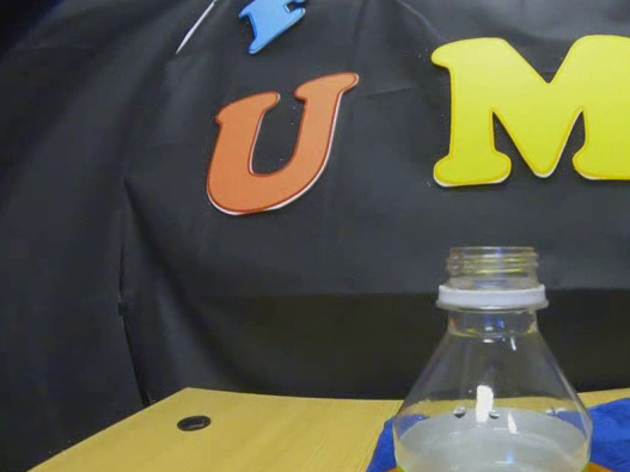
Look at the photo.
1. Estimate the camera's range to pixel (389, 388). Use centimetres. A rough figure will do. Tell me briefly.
Estimated at 51cm.
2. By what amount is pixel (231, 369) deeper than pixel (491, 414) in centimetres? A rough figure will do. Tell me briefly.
Looks like 58cm.
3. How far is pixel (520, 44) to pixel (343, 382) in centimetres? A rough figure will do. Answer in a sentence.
The distance is about 65cm.
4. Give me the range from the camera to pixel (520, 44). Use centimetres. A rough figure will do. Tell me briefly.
Roughly 47cm.
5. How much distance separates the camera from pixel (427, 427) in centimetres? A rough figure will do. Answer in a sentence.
It's roughly 8cm from the lens.
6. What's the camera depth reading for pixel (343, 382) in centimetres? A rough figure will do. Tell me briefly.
Somewhere near 54cm.
